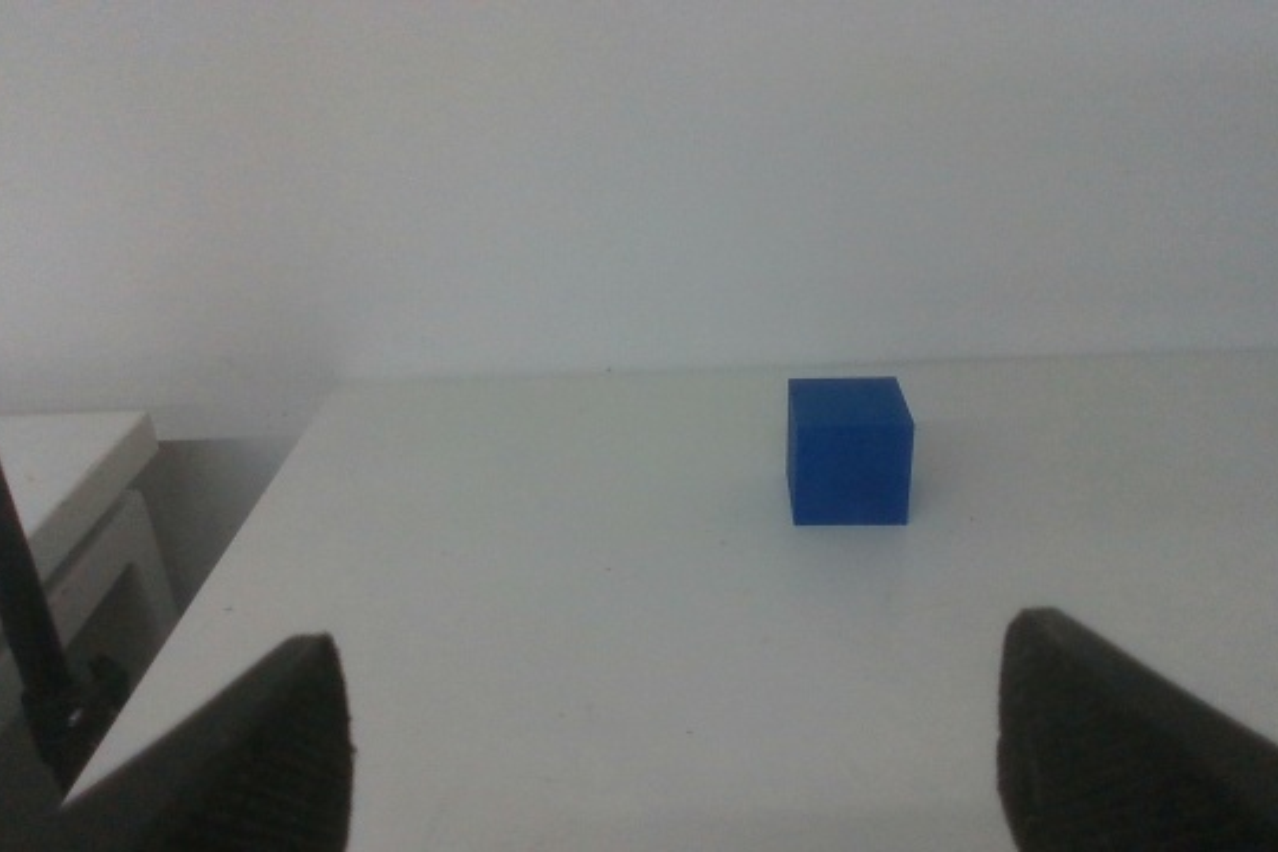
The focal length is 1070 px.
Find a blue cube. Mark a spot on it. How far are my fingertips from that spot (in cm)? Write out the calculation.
Where the fingertips would meet: pixel (693, 688), depth ≈ 11.9 cm
Blue cube: pixel (850, 434), depth ≈ 46.1 cm
Ahead = object depth - fingertip depth = 46.1 - 11.9 = 34.2 cm
Right of the fingertips ≈ 7.8 cm
Down from the fingertips ≈ -2.7 cm
Straight-line distance = √(ahead² + right² + down²) = √(34.2² + 7.8² + (-2.7)²) = 35.2 cm
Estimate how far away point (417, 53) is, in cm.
57.0
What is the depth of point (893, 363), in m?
0.640
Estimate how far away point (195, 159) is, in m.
0.600
